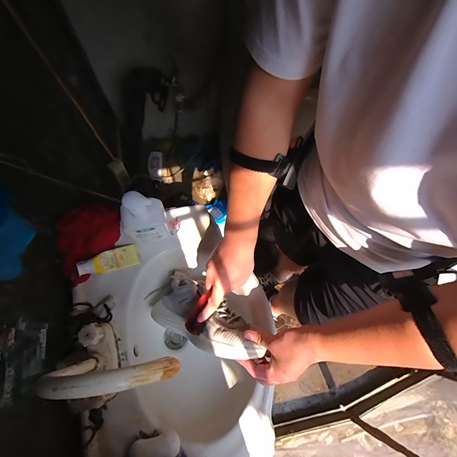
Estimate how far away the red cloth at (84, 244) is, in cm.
53.1
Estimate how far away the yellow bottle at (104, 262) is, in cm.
53.4
